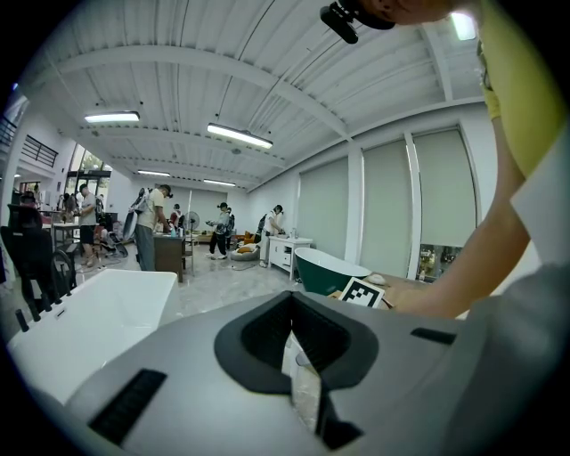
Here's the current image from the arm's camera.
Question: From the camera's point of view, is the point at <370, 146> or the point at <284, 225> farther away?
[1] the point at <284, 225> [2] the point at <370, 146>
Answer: [1]

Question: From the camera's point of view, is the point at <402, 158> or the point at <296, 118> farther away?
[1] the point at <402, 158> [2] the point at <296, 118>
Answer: [2]

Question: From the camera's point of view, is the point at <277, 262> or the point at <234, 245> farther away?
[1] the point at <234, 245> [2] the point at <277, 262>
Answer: [1]

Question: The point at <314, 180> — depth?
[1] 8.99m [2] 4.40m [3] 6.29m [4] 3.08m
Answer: [4]

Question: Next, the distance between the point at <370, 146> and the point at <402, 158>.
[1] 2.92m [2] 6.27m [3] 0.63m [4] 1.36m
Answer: [3]

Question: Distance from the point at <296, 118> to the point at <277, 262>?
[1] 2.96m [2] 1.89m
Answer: [1]

